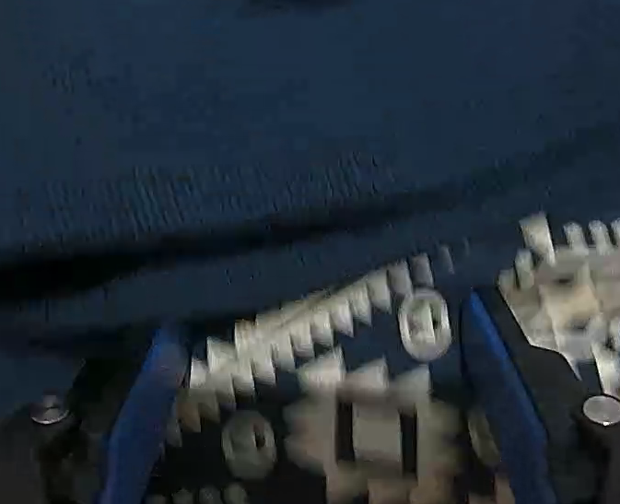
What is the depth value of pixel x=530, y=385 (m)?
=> 0.08 metres
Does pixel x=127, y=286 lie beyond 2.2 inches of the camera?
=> yes
